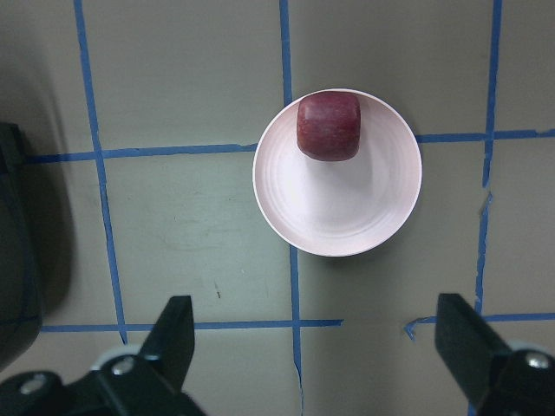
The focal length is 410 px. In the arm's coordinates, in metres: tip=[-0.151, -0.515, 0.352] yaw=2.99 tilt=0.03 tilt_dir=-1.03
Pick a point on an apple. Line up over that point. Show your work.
Apple: at (328, 116)
Where the gripper would land: (305, 185)
Offset right in the image ≈ 0.023 m
Offset up in the image ≈ 0.080 m
Image right, in the arm's axes = (cos(yaw), sin(yaw)) = (cos(2.99), sin(2.99)) = (-0.989, 0.151)
Image up, in the arm's axes = (-sin(yaw), cos(yaw)) = (-0.151, -0.989)
Move = offset right × image right + offset up × image up = 0.023 × (-0.989, 0.151) + 0.080 × (-0.151, -0.989) = (-0.035, -0.076) m
Target = tip + move = (-0.151, -0.515) + (-0.035, -0.076) = (-0.186, -0.591) m
Length of the move = √((-0.035)² + (-0.076)²) = 0.084 m
Lined up before moving (within 0.02 m)? 0.084 ≥ 0.02, so no
